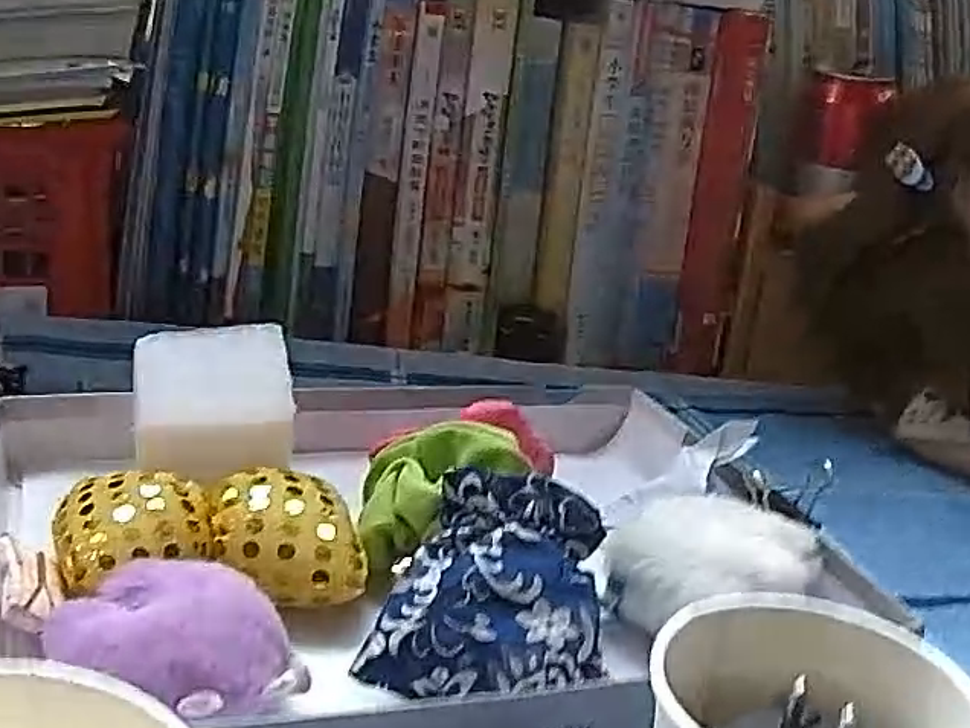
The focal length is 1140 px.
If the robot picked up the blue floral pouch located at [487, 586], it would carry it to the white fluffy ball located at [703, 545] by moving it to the right in the frame.
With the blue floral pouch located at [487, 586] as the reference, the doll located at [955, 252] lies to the right in the picture.
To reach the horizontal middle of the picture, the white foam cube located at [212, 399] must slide right.
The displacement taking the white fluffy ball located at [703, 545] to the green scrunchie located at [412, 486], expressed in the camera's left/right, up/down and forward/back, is 10.0 centimeters left, 2.0 centimeters up and 1.1 centimeters forward.
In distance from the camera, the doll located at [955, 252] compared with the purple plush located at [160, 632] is farther.
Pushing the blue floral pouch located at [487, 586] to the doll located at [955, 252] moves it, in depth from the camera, farther
